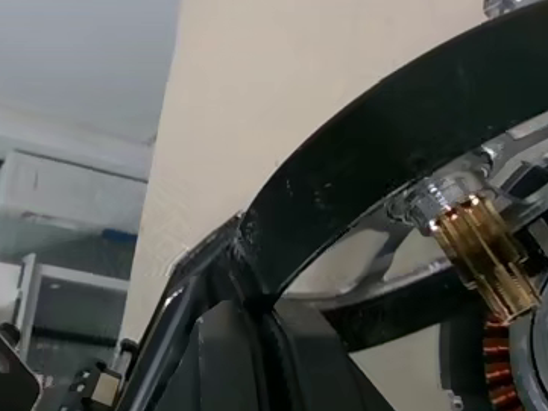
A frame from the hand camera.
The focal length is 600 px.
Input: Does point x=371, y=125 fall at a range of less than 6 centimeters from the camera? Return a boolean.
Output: False
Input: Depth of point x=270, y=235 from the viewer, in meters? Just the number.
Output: 0.090
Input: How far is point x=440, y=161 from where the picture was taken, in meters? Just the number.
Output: 0.080
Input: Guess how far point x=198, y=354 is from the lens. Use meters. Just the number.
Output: 0.074
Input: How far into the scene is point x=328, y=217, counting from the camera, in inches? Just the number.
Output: 3.3
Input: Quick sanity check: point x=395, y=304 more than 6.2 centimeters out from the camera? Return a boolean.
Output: True
